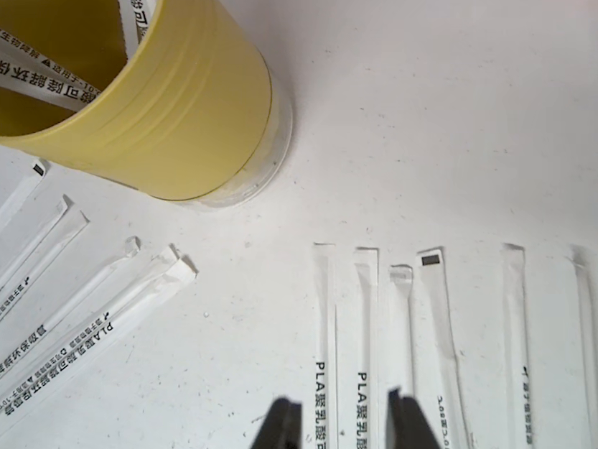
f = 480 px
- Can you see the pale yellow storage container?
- Yes
